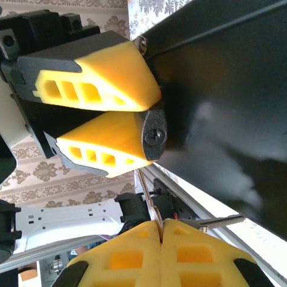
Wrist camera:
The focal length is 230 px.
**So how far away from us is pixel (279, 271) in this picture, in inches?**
around 11.6 inches

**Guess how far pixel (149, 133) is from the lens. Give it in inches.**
around 4.6 inches

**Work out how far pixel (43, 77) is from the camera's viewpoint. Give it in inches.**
around 4.7 inches

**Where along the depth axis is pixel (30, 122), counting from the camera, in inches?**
around 6.0 inches

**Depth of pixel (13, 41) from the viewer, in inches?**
around 5.5 inches

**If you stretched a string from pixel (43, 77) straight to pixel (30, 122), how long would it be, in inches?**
around 1.7 inches

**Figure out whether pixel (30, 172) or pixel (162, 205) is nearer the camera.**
pixel (162, 205)

